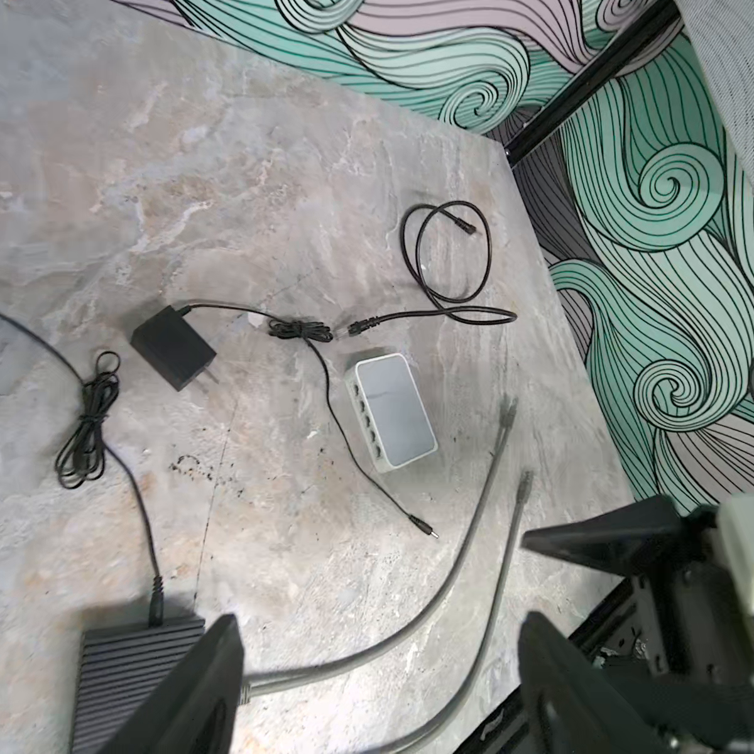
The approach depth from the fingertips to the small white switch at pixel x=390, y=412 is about 30 cm.
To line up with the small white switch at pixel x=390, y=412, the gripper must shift right.
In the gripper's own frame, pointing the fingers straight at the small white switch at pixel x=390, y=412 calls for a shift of 1 cm right and 12 cm down.
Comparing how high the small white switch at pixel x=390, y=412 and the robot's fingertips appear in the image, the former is higher.
